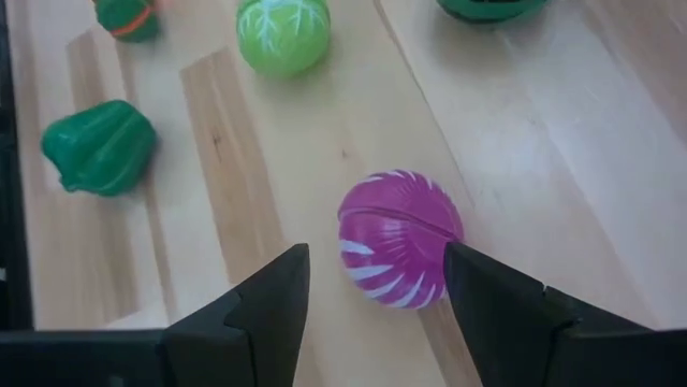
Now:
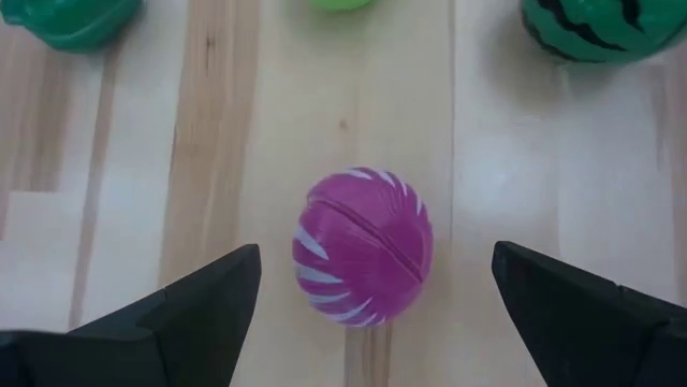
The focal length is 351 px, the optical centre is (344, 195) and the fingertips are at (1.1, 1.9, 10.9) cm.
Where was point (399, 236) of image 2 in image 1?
[425, 212]
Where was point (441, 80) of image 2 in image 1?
[407, 85]
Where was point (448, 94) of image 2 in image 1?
[417, 93]
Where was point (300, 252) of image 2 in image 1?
[349, 259]
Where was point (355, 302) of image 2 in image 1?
[412, 281]
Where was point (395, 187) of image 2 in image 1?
[405, 177]
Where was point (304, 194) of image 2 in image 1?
[335, 215]
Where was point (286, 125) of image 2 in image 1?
[299, 174]
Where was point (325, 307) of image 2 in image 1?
[387, 297]
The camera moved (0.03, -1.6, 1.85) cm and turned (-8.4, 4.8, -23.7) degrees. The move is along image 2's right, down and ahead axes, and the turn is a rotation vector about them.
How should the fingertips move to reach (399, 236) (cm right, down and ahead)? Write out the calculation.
Match in image 1: (425, 212)
Lens distortion: small
Corrected for the turn = (425, 212) rotated by (8.4, -4.8, 23.7) degrees = (392, 187)
Parallax in y = 187 - 236 = -49 px
Pixels from centre = 187 - 195 = -8 px
Depth = (focal length * move down - pixels from centre * move ahead) / parallax = (351 * (-1.6) - (-8) * 1.85) / (-49) = (-561.6 - (-14.8)) / (-49) = -546.8 / (-49) = 11.2 cm
Right of the camera = (x - centre x) * depth / focal length = (399 - 344) * 11.2 / 351 = 1.8 cm
Down from the camera = (y - centre y) * depth / focal length = (236 - 195) * 11.2 / 351 = 1.3 cm
Offset = (right, down, depth) - fingertips = (1.8, 1.3, 11.2) - (1.1, 1.9, 10.9) = (0.7, -0.6, 0.3) cm
Is that point where the fingertips would close? yes
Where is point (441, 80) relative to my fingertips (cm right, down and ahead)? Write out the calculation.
Match in image 1: (407, 85)
Lens distortion: small
Corrected for the turn = (407, 85) rotated by (8.4, -4.8, 23.7) degrees = (431, 60)
Parallax in y = 60 - 80 = -20 px
Pixels from centre = 60 - 195 = -135 px
Depth = (focal length * move down - pixels from centre * move ahead) / parallax = (351 * (-1.6) - (-135) * 1.85) / (-20) = (-561.6 - (-249.75)) / (-20) = -311.85 / (-20) = 15.6 cm
Right of the camera = (x - centre x) * depth / focal length = (441 - 344) * 15.6 / 351 = 4.3 cm
Down from the camera = (y - centre y) * depth / focal length = (80 - 195) * 15.6 / 351 = -5.1 cm
Offset = (right, down, depth) - fingertips = (4.3, -5.1, 15.6) - (1.1, 1.9, 10.9) = (3.2, -7.0, 4.7) cm
Is that point where the fingertips would close? no
